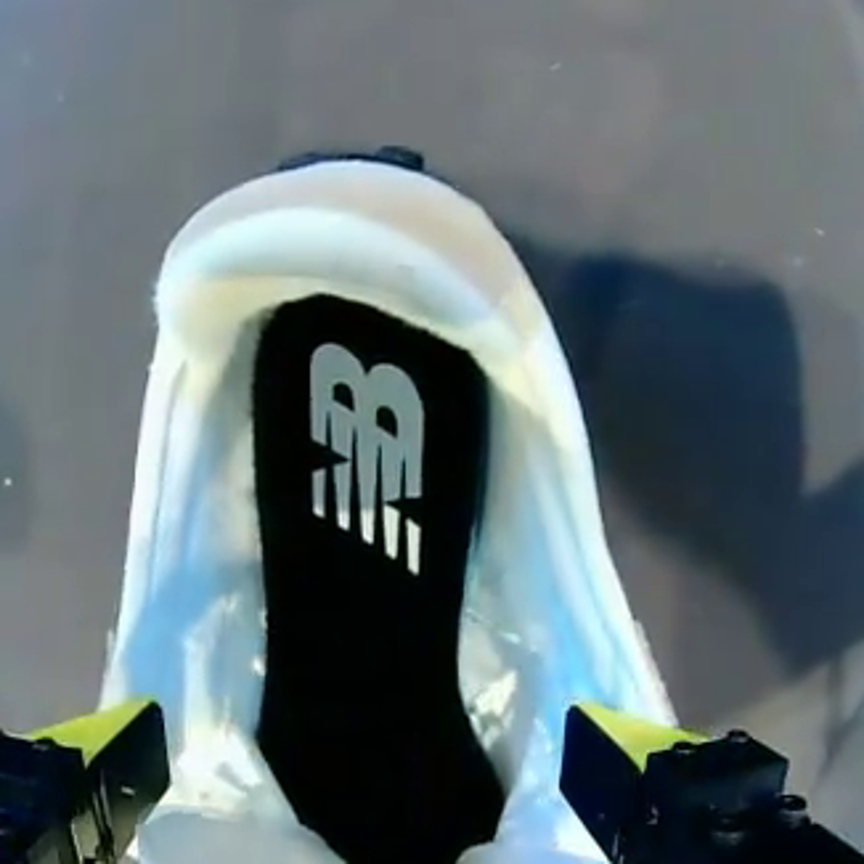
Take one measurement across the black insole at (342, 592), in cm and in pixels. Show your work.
Real size ≈ 5.5 cm
Edges: (266, 595), (465, 588)
Apparent size = sqrt((465 - 266)^2 + (595 - 588)^2) = 199 px
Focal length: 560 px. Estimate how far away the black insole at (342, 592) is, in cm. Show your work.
Distance from the camera = focal length * real size / apparent size = 560 * 5.5 / 199 = 15.5 cm
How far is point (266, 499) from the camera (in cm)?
14.9
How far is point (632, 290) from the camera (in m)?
0.162
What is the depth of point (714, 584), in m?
0.182
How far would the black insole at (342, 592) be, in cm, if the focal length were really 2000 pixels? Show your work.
Distance from the camera = focal length * real size / apparent size = 2000 * 5.5 / 199 = 55.3 cm
